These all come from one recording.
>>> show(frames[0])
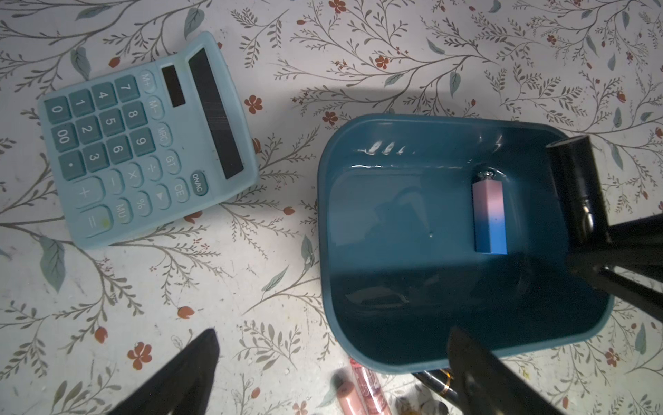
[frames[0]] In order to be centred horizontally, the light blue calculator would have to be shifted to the right.
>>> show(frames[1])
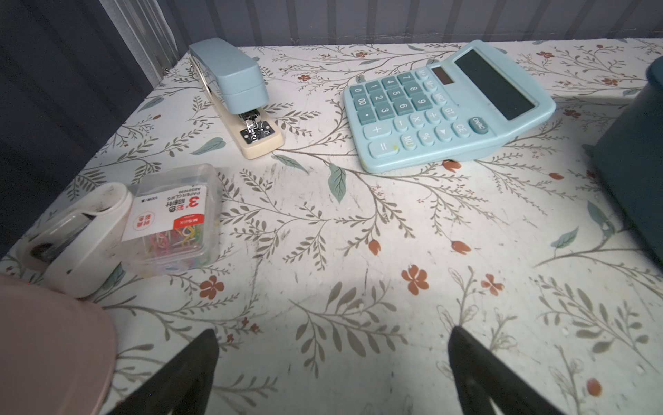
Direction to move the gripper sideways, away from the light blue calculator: left.
